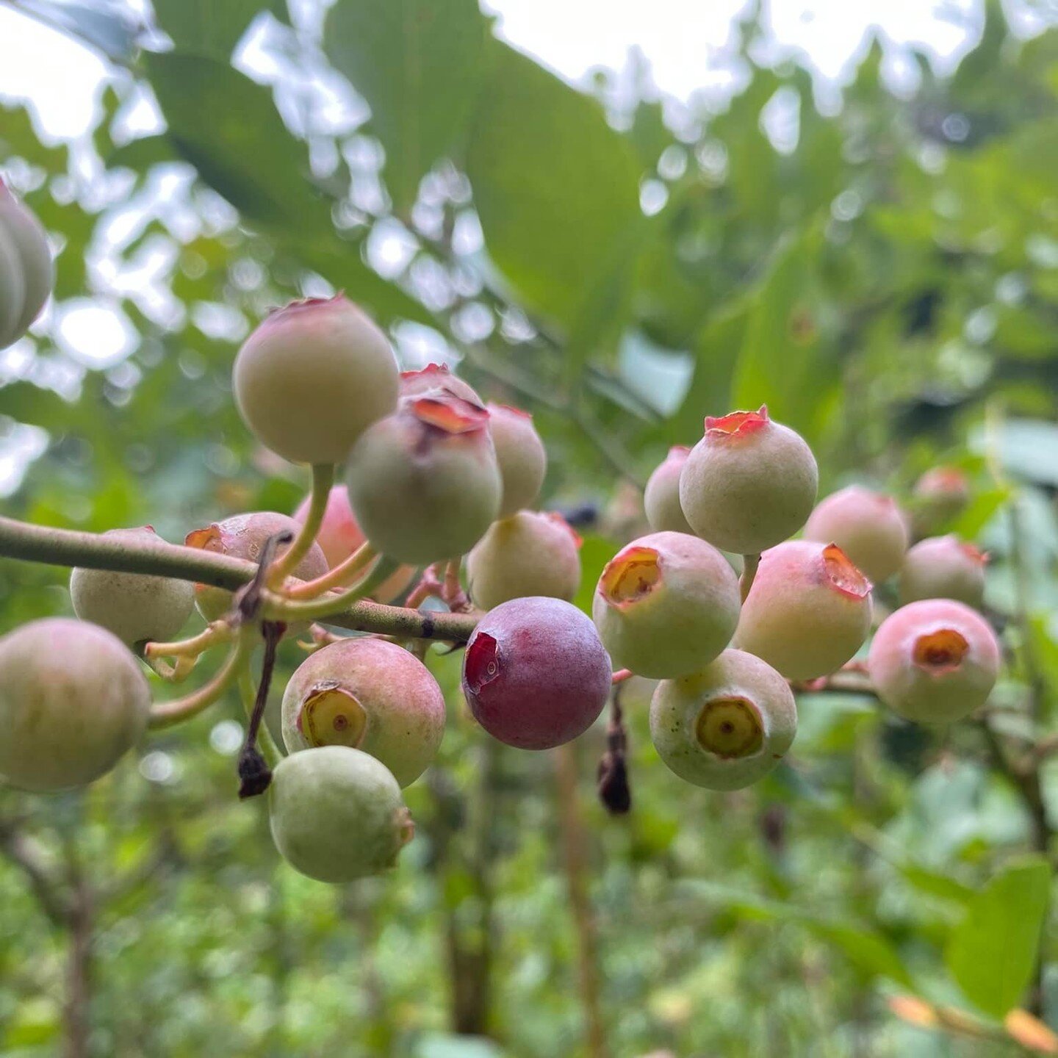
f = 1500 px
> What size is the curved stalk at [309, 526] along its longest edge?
About 1 cm
